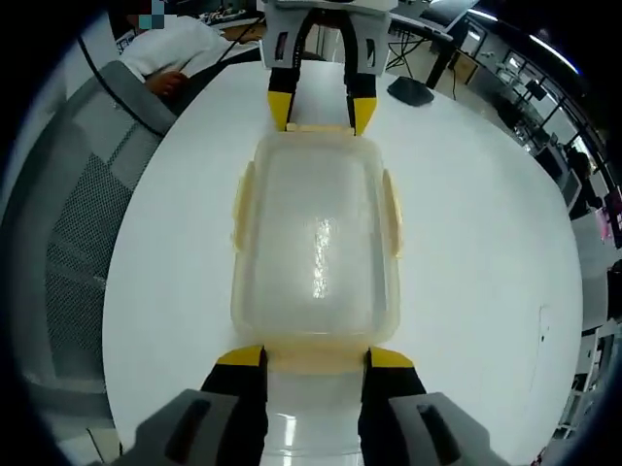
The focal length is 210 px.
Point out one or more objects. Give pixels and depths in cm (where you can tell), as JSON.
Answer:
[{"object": "white sleeve", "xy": [180, 49]}, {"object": "end latch", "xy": [313, 361], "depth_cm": 11.0}, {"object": "grey mesh chair", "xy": [73, 194]}]

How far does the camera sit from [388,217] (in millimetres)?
158

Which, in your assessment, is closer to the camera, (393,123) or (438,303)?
(438,303)

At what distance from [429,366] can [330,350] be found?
9.7 cm

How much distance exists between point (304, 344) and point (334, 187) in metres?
0.127

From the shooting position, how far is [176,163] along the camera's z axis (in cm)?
17.7

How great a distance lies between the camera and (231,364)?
7.7cm

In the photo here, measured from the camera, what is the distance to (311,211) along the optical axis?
0.161 metres

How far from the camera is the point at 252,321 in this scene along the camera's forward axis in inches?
5.13

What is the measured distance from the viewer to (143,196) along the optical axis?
162 millimetres

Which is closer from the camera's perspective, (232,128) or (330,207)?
(330,207)

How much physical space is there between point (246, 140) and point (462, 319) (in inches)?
11.09

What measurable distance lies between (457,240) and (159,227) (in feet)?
0.951

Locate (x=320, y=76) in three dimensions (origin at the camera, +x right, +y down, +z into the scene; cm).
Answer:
(1.2, -28.1, 25.1)

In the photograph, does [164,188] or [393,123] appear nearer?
[164,188]

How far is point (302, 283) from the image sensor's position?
144 mm

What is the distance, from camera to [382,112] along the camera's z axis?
0.225 m

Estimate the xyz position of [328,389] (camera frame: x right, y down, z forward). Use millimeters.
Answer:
(12, 106, 124)
